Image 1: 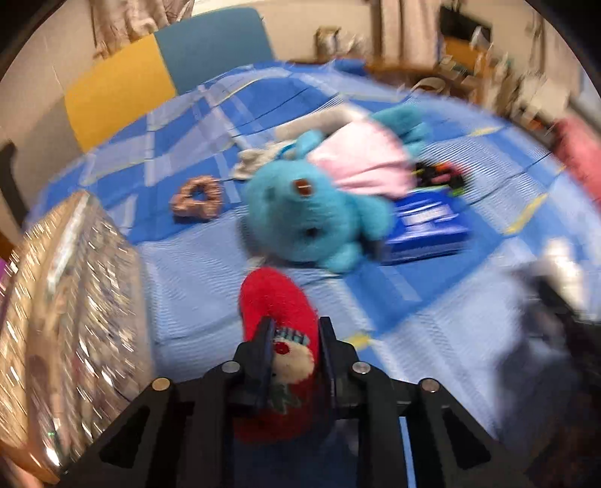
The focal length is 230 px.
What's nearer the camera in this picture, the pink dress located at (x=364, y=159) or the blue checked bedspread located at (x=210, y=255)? The pink dress
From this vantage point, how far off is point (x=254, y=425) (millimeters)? 83mm
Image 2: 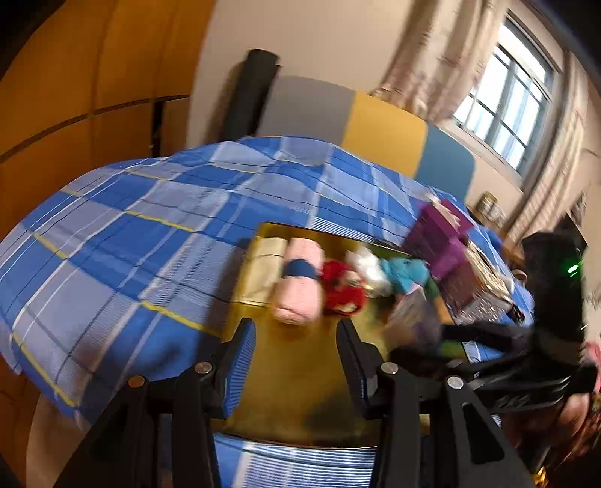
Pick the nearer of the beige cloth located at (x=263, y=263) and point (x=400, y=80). The beige cloth located at (x=263, y=263)
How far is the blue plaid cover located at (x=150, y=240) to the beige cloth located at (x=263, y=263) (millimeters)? 187mm
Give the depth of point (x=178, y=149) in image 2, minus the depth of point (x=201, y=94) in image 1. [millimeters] 668mm
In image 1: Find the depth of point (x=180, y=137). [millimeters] 381mm
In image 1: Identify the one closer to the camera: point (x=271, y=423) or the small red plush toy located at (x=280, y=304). Point (x=271, y=423)
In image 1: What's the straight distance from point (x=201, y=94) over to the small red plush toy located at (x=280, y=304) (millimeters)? 598mm
